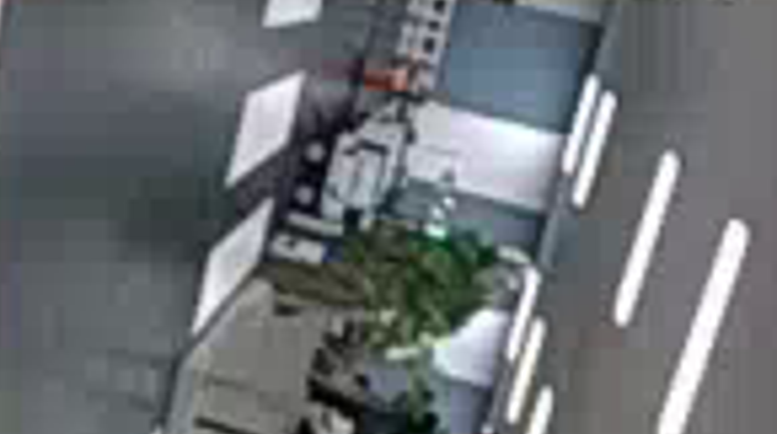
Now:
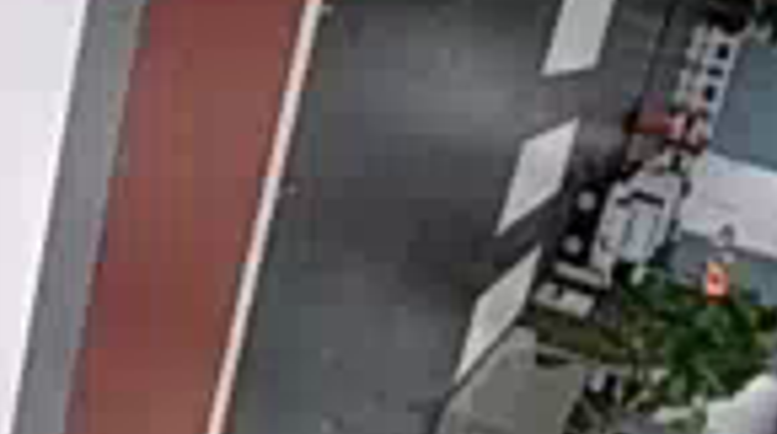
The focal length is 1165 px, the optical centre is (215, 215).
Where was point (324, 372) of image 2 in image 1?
[47, 335]
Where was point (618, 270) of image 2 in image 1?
[348, 218]
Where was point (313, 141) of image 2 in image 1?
[15, 95]
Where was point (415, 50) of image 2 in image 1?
[124, 0]
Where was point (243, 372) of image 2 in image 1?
out of view
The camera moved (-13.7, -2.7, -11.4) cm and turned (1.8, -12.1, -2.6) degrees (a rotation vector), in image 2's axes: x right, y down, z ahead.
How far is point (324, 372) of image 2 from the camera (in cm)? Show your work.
Match in image 1: (47, 335)
Lens distortion: small
Without the rotation = (47, 335) rotated by (-1.8, 12.1, 2.6) degrees = (288, 369)
Shift in x = 288 - 324 = -36 px
Pixels from centre = 288 - 215 = 73 px
Depth = (focal length × move right - pixels from centre × move ahead) / shift = (1165 × (-13.7) - 73 × (-11.4)) / (-36) = (-15960.5 - (-832.2)) / (-36) = -15128.3 / (-36) = 420.2 cm
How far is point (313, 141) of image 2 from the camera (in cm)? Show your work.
Match in image 1: (15, 95)
Lens distortion: small
Without the rotation = (15, 95) rotated by (-1.8, 12.1, 2.6) degrees = (268, 130)
Shift in x = 268 - 313 = -45 px
Pixels from centre = 268 - 215 = 53 px
Depth = (focal length × move right - pixels from centre × move ahead) / shift = (1165 × (-13.7) - 53 × (-11.4)) / (-45) = (-15960.5 - (-604.2)) / (-45) = -15356.3 / (-45) = 341.3 cm
